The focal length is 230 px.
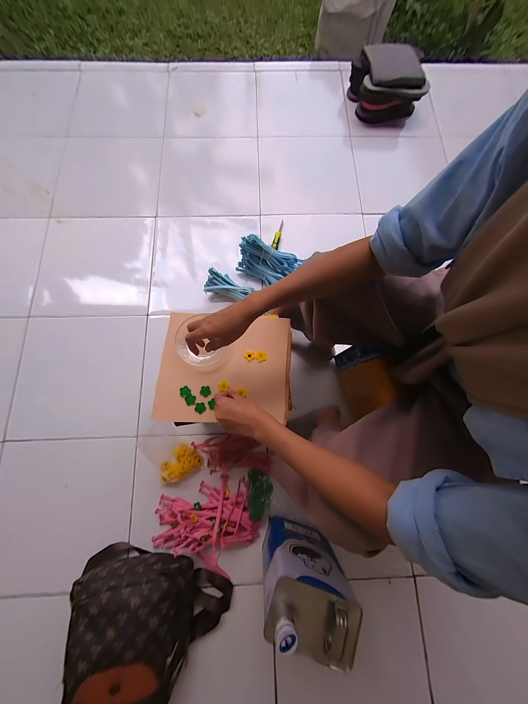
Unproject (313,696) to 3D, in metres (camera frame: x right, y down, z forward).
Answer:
(0.137, 0.950, 0.625)

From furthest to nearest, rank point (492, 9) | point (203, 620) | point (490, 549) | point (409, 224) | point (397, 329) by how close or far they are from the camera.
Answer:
1. point (492, 9)
2. point (203, 620)
3. point (397, 329)
4. point (409, 224)
5. point (490, 549)

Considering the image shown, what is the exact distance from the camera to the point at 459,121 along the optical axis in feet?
3.52

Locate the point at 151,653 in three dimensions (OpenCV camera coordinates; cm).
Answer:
(-23.2, 62.6, 47.0)

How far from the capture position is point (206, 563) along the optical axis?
0.59 meters

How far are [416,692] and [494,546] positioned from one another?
0.96m

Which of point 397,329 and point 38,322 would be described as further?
point 38,322

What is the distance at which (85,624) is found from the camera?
0.47 metres

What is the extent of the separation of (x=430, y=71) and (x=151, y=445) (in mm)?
1843

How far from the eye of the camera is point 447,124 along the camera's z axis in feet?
3.51

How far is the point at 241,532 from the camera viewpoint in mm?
609

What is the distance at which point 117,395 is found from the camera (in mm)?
808

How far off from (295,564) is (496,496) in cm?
45.6

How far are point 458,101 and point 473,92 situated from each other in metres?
0.06

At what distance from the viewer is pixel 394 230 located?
26.9 cm

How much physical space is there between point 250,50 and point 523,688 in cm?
282.1

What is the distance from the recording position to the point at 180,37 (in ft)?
4.18

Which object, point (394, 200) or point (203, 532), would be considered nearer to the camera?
point (203, 532)

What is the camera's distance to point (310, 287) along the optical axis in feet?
1.10

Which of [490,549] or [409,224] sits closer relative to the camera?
[490,549]

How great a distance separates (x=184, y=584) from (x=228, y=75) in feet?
5.89

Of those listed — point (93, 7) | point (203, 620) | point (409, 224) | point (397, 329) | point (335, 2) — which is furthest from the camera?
point (93, 7)

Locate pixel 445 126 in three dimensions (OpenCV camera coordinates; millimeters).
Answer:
(861, -1071, 1075)
